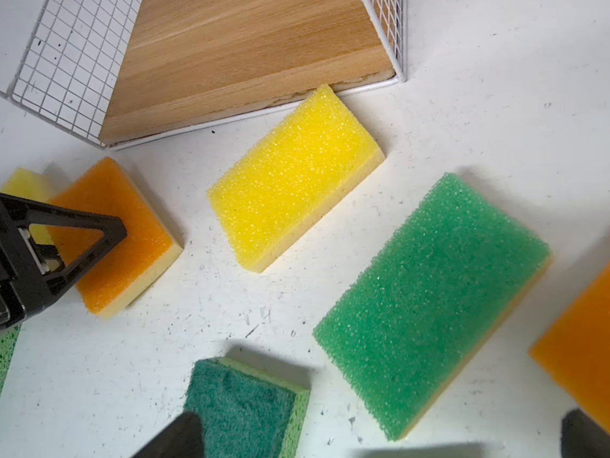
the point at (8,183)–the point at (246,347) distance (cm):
32.7
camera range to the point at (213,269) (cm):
28.7
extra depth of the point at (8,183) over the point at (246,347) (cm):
17.8
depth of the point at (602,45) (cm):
18.0
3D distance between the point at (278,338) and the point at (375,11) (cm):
19.7
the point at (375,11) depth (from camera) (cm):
21.0
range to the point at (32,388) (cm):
35.0
